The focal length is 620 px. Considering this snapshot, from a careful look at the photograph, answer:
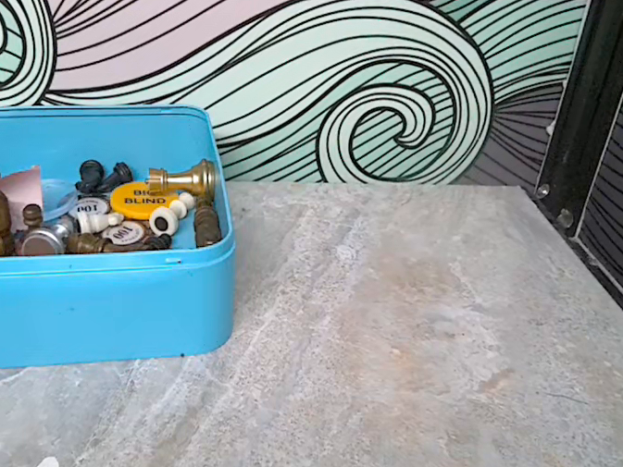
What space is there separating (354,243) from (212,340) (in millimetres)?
129

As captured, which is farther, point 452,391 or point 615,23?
point 615,23

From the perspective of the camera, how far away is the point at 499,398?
316 millimetres

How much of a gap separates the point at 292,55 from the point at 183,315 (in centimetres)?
26.8

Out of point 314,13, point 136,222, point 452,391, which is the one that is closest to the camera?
point 452,391

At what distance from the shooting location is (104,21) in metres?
0.463

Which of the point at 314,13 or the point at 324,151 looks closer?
the point at 314,13

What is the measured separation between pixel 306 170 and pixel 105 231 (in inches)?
8.32

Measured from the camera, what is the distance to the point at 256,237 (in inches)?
15.90

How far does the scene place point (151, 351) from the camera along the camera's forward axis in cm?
30.8

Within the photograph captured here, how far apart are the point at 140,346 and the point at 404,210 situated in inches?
9.30

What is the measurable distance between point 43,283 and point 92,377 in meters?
0.050

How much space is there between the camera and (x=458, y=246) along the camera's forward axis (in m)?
0.419

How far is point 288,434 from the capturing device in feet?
0.924

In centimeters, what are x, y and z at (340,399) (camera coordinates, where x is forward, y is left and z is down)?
(30.2, -1.2, 7.3)

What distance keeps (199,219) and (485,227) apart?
7.69 inches

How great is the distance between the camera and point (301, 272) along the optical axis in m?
0.380

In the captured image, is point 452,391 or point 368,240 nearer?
point 452,391

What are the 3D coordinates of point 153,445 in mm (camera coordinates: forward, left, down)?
(268, 70, 86)

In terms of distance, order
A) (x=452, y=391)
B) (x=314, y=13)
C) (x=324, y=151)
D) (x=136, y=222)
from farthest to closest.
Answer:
(x=324, y=151)
(x=314, y=13)
(x=136, y=222)
(x=452, y=391)

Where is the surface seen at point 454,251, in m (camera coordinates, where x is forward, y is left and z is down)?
(0.416, -0.090, 0.010)

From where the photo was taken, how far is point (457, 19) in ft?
1.672

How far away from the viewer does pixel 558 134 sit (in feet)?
1.813
